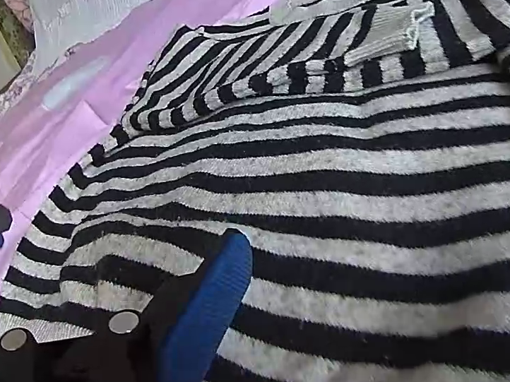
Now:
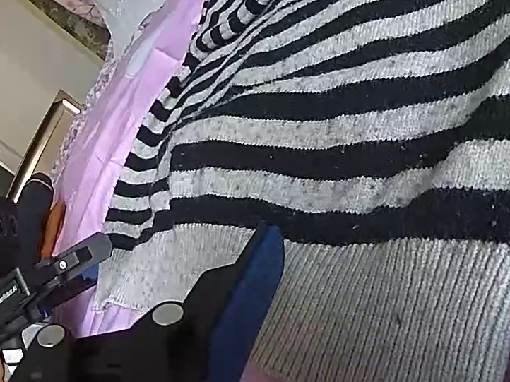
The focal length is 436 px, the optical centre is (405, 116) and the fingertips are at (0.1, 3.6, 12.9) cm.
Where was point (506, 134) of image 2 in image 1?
[479, 365]
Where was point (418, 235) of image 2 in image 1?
out of view
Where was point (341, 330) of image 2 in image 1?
out of view
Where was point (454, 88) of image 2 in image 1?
[421, 296]
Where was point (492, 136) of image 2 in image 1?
[467, 365]
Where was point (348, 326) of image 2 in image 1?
out of view
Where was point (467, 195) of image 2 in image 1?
out of view
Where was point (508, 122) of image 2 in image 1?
[482, 355]
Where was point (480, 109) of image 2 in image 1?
[455, 335]
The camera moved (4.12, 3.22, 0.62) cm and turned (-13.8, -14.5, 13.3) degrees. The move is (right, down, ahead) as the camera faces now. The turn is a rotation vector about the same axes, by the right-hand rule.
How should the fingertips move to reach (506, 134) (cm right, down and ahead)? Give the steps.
In image 1: (479, 365)
Lens distortion: too large to triangulate
Estimated depth ~ 11.5 cm
Right of the camera = (x - centre x) * depth / focal length = (506 - 405) * 11.5 / 436 = 2.7 cm
Down from the camera = (y - centre y) * depth / focal length = (134 - 116) * 11.5 / 436 = 0.5 cm
Offset = (right, down, depth) - fingertips = (2.7, 0.5, 11.5) - (0.1, 3.6, 12.9) = (2.6, -3.1, -1.4) cm
Would the fingertips close on that exact spot? no
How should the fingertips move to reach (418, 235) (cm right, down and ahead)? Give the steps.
In image 1: out of view, so can't triangulate
Estimated depth ~ 12.0 cm
Right of the camera = (x - centre x) * depth / focal length = (418 - 405) * 12.0 / 436 = 0.4 cm
Down from the camera = (y - centre y) * depth / focal length = (235 - 116) * 12.0 / 436 = 3.3 cm
Offset = (right, down, depth) - fingertips = (0.4, 3.3, 12.0) - (0.1, 3.6, 12.9) = (0.3, -0.3, -0.9) cm
Would the fingertips close on that exact spot? yes
